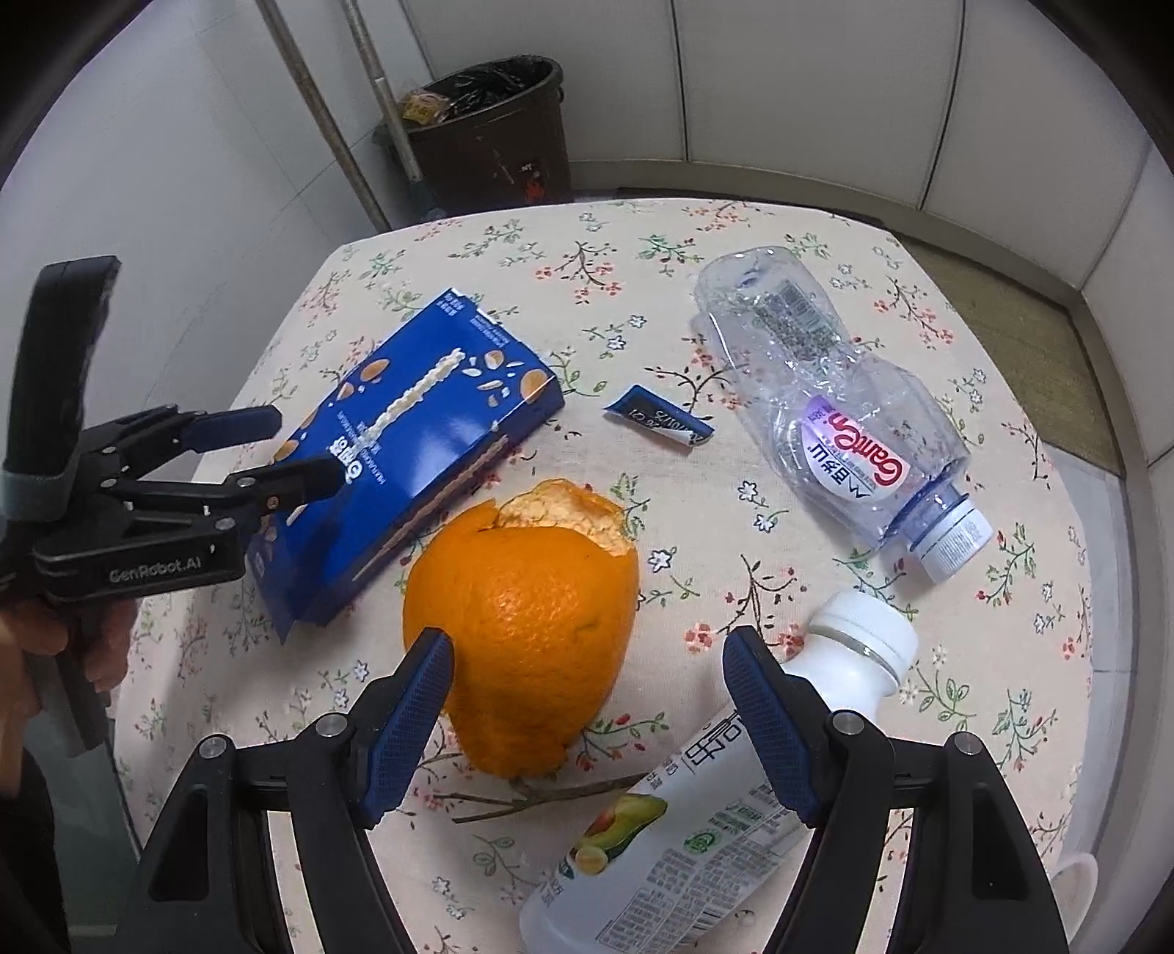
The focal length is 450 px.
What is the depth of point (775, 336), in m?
0.19
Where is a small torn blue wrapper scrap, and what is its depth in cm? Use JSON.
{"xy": [656, 425], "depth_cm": 18.4}
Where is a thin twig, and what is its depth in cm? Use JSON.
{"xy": [536, 792], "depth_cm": 14.6}
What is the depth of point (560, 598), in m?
0.13
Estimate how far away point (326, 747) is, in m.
0.06
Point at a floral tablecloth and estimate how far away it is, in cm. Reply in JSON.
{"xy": [734, 241], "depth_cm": 22.5}
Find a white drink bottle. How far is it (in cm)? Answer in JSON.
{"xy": [704, 808], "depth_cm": 10.6}
